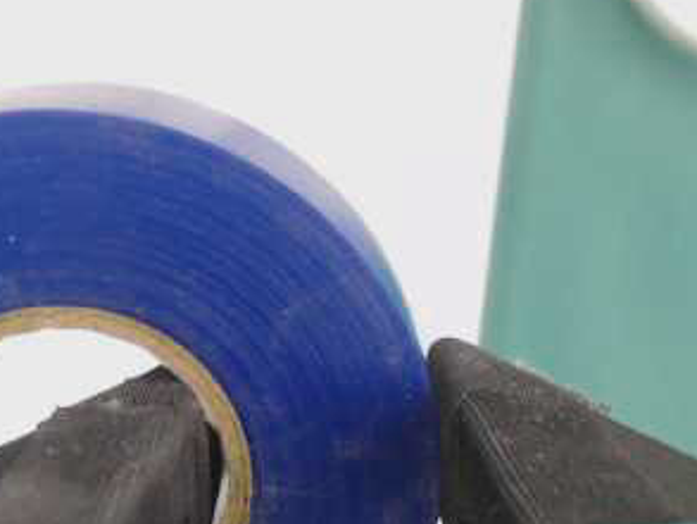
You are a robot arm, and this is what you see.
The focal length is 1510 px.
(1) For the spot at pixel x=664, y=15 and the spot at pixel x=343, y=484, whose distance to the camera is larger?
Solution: Measured from the camera, the farther of the spot at pixel x=664, y=15 and the spot at pixel x=343, y=484 is the spot at pixel x=664, y=15.
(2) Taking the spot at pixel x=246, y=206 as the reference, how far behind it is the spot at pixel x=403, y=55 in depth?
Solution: The distance from the camera to the spot at pixel x=403, y=55 minus the distance to the spot at pixel x=246, y=206 comes out to 26.0 cm.
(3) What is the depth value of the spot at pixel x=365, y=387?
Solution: The distance from the camera to the spot at pixel x=365, y=387 is 14.6 cm.
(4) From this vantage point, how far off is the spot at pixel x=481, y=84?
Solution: The spot at pixel x=481, y=84 sits 36.1 cm from the camera.
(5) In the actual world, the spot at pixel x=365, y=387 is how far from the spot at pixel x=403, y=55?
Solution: The spot at pixel x=403, y=55 lies at a distance from the spot at pixel x=365, y=387 of about 26.2 cm.
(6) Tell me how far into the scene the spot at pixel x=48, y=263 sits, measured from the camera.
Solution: Looking through the camera, the spot at pixel x=48, y=263 is about 14.0 cm away.
